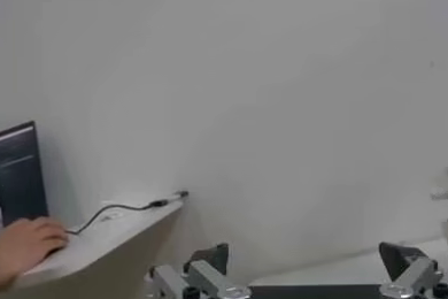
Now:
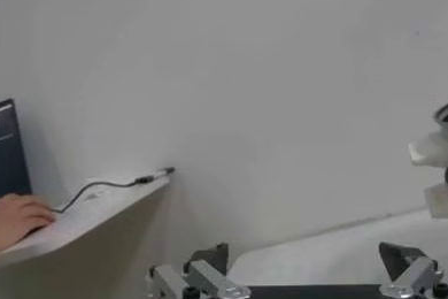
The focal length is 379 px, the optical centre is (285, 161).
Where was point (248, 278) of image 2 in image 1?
out of view
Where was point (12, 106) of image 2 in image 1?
[33, 128]
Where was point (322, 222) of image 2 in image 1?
[334, 249]
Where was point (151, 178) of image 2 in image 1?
[165, 202]
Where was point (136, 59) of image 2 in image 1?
[154, 84]
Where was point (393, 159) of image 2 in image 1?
[407, 187]
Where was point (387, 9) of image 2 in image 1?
[401, 40]
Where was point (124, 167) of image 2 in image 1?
[138, 190]
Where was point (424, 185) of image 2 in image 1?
[441, 217]
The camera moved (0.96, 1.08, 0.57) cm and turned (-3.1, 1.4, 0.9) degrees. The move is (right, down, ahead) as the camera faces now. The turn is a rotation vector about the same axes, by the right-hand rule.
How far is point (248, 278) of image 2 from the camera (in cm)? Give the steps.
Same point in image 1: out of view, so can't triangulate
Depth ≈ 67.0 cm
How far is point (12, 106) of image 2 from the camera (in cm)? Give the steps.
Same point in image 1: (33, 128)
Lens distortion: small
With the camera's turn undone = (33, 128) rotated by (3.1, -1.4, -0.9) degrees = (17, 111)
Shift in x = 17 − 12 = 5 px, too small to triangulate
Depth ≈ 83.2 cm
